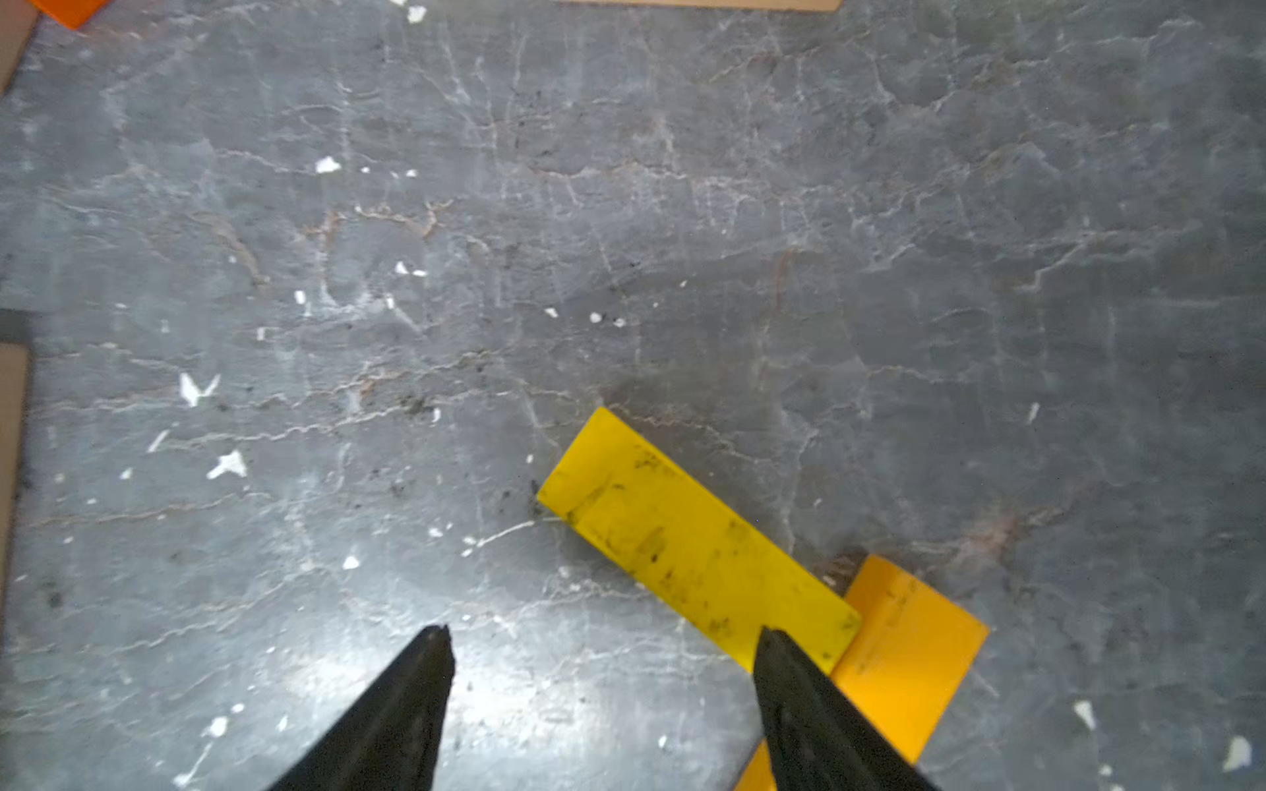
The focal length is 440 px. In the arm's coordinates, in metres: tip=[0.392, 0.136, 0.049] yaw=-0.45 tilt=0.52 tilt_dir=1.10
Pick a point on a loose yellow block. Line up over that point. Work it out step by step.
Loose yellow block: at (692, 547)
Spot straight below the gripper: (611, 582)
Error right in the picture ≈ 0.022 m
Error up in the picture ≈ 0.014 m
Picture right, in the arm's axes = (cos(yaw), sin(yaw)) = (cos(-0.45), sin(-0.45)) = (0.900, -0.435)
Picture up, in the arm's axes = (-sin(yaw), cos(yaw)) = (0.435, 0.900)
Move = error right * picture right + error up * picture up = 0.022 * (0.900, -0.435) + 0.014 * (0.435, 0.900) = (0.026, 0.003) m
Target = tip + move = (0.392, 0.136) + (0.026, 0.003) = (0.418, 0.139) m
Length of the move = sqrt(0.026^2 + 0.003^2) = 0.026 m
Lined up before moving (within 0.02 m)? 0.026 >= 0.02, so no
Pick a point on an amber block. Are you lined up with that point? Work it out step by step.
Amber block: at (903, 652)
Spot straight below the gripper: (611, 582)
Error right in the picture ≈ 0.079 m
Error up in the picture ≈ -0.012 m
Picture right, in the arm's axes = (cos(yaw), sin(yaw)) = (cos(-0.45), sin(-0.45)) = (0.900, -0.435)
Picture up, in the arm's axes = (-sin(yaw), cos(yaw)) = (0.435, 0.900)
Move = error right * picture right + error up * picture up = 0.079 * (0.900, -0.435) + (-0.012) * (0.435, 0.900) = (0.066, -0.045) m
Target = tip + move = (0.392, 0.136) + (0.066, -0.045) = (0.458, 0.091) m
Length of the move = sqrt(0.066^2 + (-0.045)^2) = 0.080 m
Lined up (within 0.02 m)? 0.080 >= 0.02, so no
